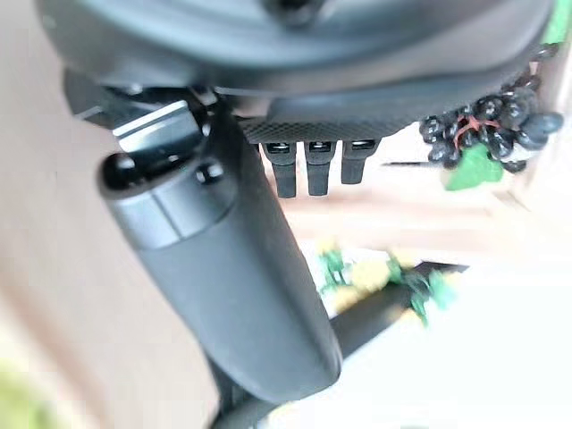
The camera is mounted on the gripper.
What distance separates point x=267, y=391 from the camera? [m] 0.082
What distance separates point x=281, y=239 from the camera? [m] 0.070
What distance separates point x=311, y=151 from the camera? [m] 0.147
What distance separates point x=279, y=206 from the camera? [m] 0.075
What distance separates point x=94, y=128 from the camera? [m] 0.172
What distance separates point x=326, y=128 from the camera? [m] 0.088
